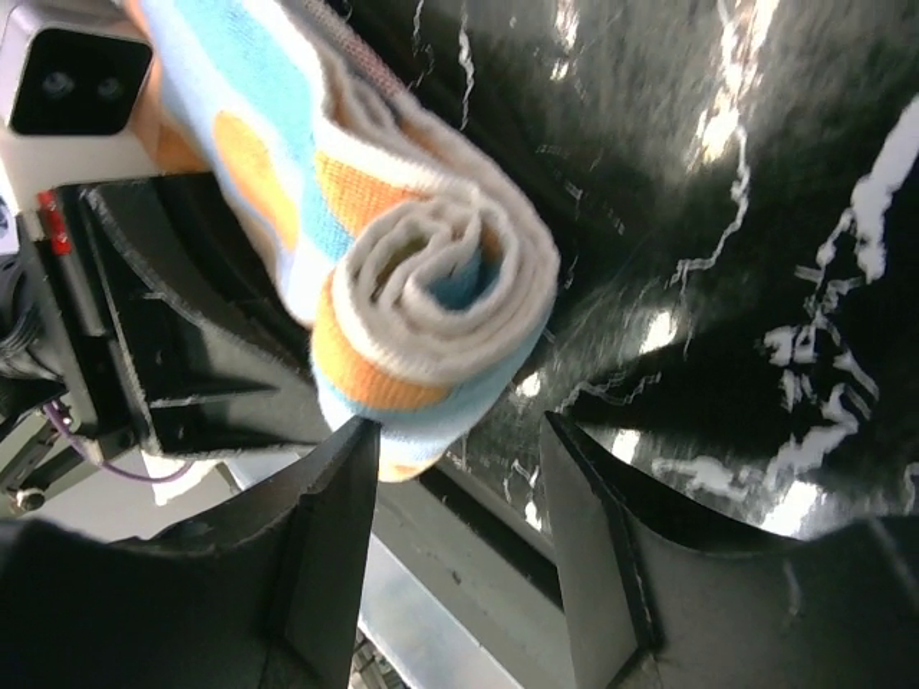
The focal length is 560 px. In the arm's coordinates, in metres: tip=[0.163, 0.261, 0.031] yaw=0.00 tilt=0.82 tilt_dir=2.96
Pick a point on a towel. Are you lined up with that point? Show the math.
Towel: at (397, 243)
Going straight down, the gripper lands at: (514, 382)
Error right in the picture ≈ -0.009 m
Error up in the picture ≈ 0.055 m
Picture right, in the arm's axes = (cos(yaw), sin(yaw)) = (cos(0.00), sin(0.00)) = (1.000, 0.000)
Picture up, in the arm's axes = (-sin(yaw), cos(yaw)) = (0.000, 1.000)
Move = error right * picture right + error up * picture up = -0.009 * (1.000, 0.000) + 0.055 * (0.000, 1.000) = (-0.009, 0.055) m
Target = tip + move = (0.163, 0.261) + (-0.009, 0.055) = (0.154, 0.316) m
Distance to move = sqrt((-0.009)^2 + 0.055^2) = 0.056 m
Lined up (within 0.02 m)? 0.056 >= 0.02, so no
